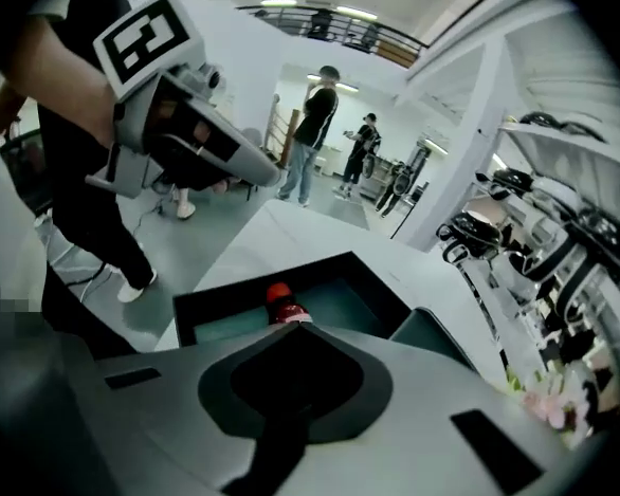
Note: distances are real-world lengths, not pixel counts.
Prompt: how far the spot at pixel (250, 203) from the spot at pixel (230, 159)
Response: 1.948 m

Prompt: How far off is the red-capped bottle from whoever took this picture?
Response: 0.168 m

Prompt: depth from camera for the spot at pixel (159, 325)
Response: 0.637 m

